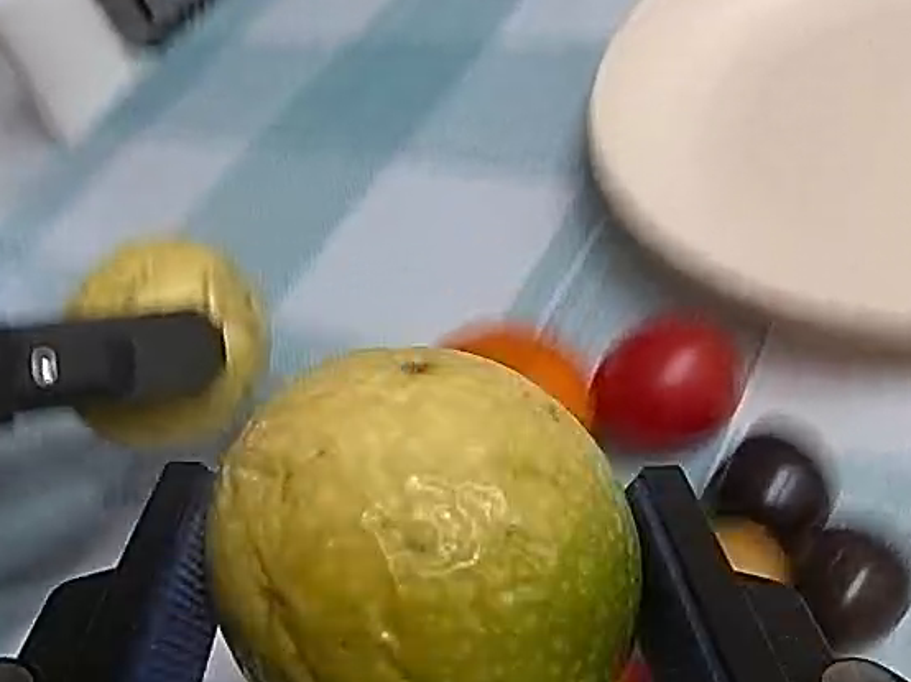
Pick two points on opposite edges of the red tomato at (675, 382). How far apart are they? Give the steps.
Actual size ≈ 2.9 cm
Edge pixels: (592, 382), (740, 382)
Size in the image = 740 - 592 = 148 px
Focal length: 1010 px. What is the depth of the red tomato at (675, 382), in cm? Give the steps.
Distance = focal length * actual size / size in the image = 1010 * 2.9 / 148 = 19.8 cm
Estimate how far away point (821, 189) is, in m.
0.229
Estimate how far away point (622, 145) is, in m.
0.243
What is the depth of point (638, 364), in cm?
18.6
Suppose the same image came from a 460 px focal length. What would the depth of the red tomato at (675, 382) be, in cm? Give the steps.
Distance = focal length * actual size / size in the image = 460 * 2.9 / 148 = 9.0 cm
